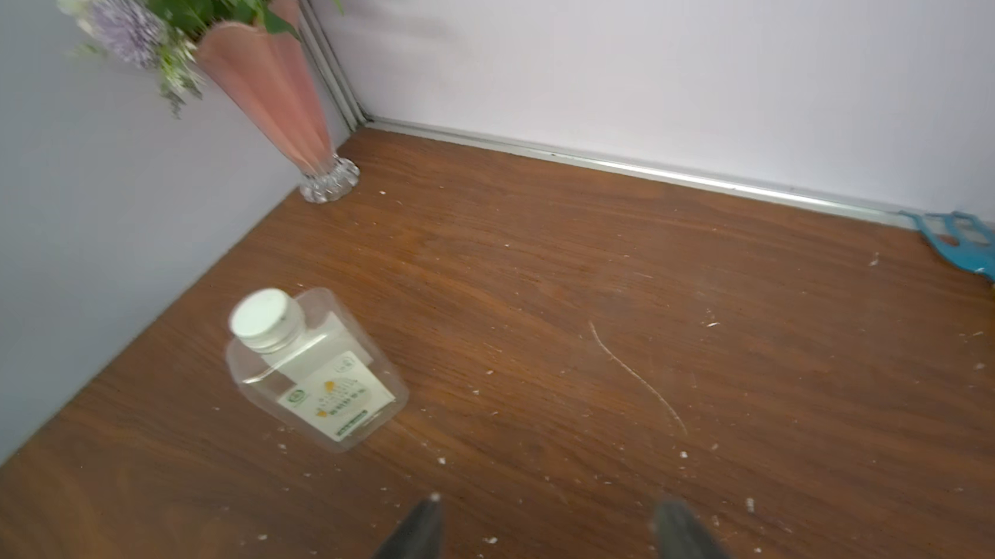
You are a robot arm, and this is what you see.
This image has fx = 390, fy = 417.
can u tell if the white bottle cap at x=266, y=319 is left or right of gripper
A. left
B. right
A

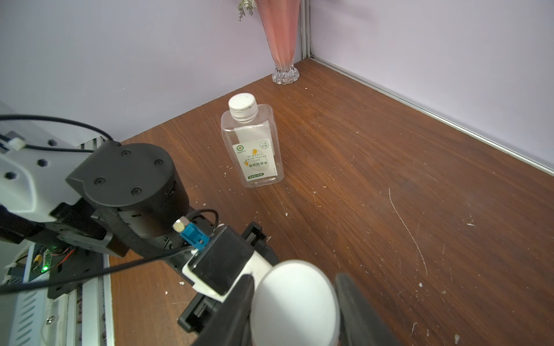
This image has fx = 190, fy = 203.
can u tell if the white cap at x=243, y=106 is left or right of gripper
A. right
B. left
B

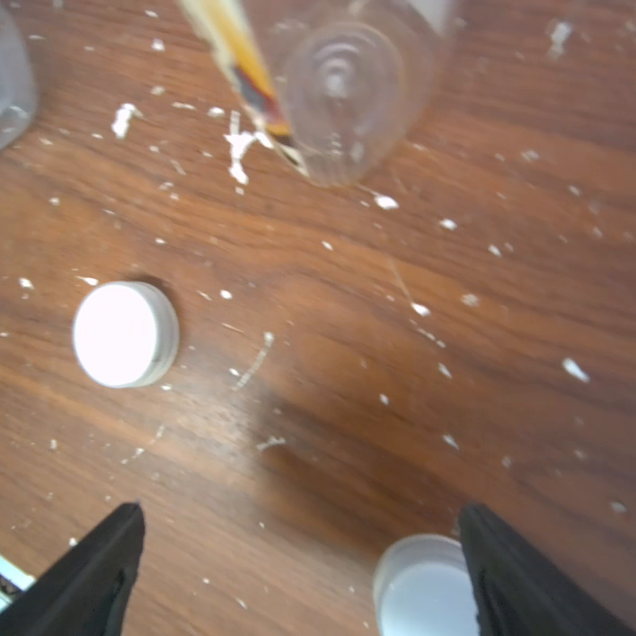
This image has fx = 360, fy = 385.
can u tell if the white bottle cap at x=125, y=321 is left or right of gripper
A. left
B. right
A

